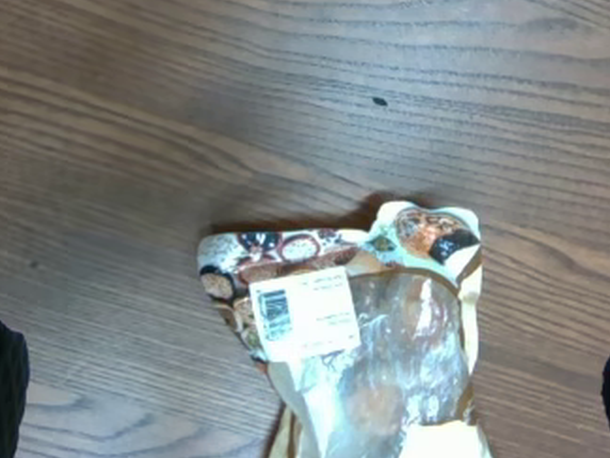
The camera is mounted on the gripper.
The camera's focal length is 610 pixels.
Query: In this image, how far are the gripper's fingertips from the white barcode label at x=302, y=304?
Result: 21.7 centimeters
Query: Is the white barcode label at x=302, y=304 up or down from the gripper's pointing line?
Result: down
